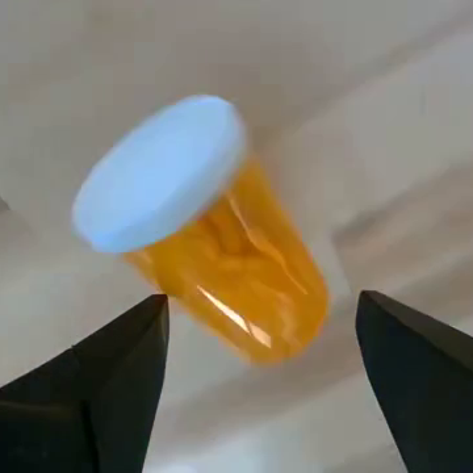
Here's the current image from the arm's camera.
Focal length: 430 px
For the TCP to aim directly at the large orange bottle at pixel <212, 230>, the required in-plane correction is 1.4 cm left and 1.9 cm up.
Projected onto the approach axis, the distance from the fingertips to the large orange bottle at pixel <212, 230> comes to 0.7 cm.
